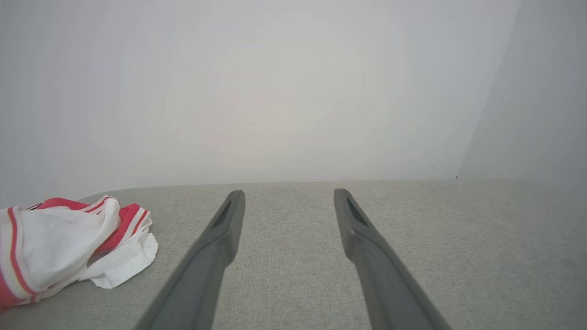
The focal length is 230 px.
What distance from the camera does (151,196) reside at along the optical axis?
409mm

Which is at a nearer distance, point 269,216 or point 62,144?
point 269,216

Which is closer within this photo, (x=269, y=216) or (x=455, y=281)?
(x=455, y=281)

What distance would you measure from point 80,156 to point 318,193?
1.898 ft

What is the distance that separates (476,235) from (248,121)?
48.3cm

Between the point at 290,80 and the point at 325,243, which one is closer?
the point at 325,243

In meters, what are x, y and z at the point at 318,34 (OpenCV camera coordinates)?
(0.055, -0.276, 0.495)

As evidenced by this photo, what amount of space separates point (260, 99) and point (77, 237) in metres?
0.414

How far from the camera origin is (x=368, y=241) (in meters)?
0.071

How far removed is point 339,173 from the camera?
2.188ft

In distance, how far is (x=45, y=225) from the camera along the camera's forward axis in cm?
20.4

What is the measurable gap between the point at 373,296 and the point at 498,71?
2.699 ft

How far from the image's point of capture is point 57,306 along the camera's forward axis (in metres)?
0.212

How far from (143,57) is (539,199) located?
2.604 ft

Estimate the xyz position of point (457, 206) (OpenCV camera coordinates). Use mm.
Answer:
(260, 75, 350)

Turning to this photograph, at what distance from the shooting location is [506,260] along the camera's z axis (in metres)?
0.253

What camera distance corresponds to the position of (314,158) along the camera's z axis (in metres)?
0.631

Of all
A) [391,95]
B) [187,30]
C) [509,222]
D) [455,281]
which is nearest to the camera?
[455,281]

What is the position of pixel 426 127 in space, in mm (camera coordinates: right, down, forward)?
(389, -91, 653)

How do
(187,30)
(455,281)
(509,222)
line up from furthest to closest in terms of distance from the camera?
(187,30)
(509,222)
(455,281)

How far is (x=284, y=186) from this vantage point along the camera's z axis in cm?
42.0

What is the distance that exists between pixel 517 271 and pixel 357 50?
0.487m

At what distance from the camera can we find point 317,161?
63.7 centimetres
